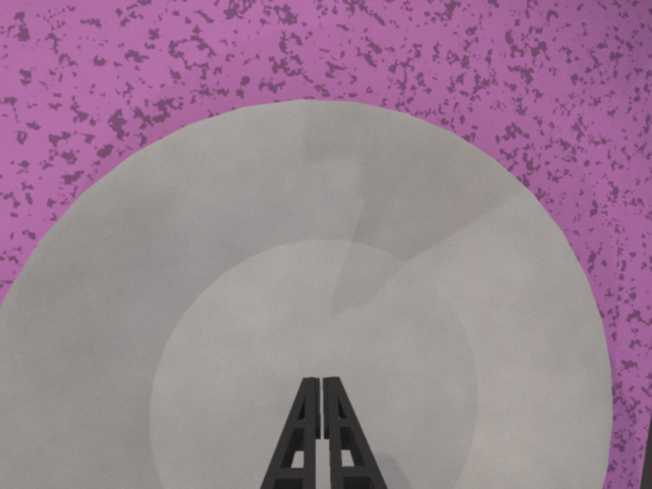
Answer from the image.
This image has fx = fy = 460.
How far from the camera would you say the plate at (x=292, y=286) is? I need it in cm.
15.3
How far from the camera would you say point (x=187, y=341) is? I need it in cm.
14.6
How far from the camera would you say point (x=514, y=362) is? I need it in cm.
16.3
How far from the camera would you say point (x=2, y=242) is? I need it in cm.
13.9
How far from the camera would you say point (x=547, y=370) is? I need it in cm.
16.2
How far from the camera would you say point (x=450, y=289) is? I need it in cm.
16.3
